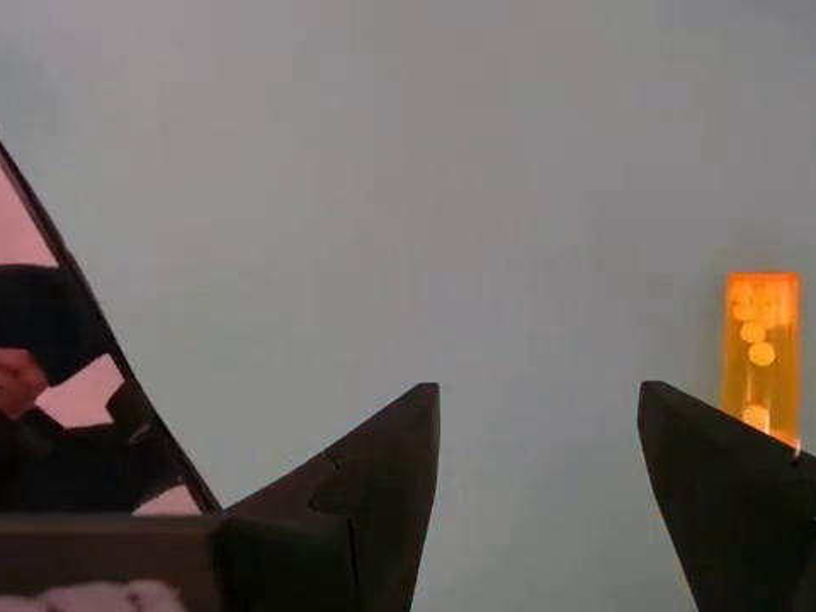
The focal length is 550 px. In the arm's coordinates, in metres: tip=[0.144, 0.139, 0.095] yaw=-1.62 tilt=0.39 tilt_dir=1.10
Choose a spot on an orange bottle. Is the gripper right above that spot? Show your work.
Orange bottle: at (760, 347)
Where the gripper would land: (612, 304)
Offset right in the picture: about 0.050 m
Offset up in the picture: about -0.008 m
Picture right, in the arm's axes = (cos(yaw), sin(yaw)) = (cos(-1.62), sin(-1.62)) = (-0.049, -0.999)
Picture up, in the arm's axes = (-sin(yaw), cos(yaw)) = (0.999, -0.049)
Move = offset right * picture right + offset up * picture up = 0.050 * (-0.049, -0.999) + (-0.008) * (0.999, -0.049) = (-0.010, -0.050) m
New position = tip + move = (0.144, 0.139) + (-0.010, -0.050) = (0.134, 0.089) m
Distance to move = sqrt((-0.010)^2 + (-0.050)^2) = 0.051 m
Lined up (within 0.02 m)? 0.051 >= 0.02, so no
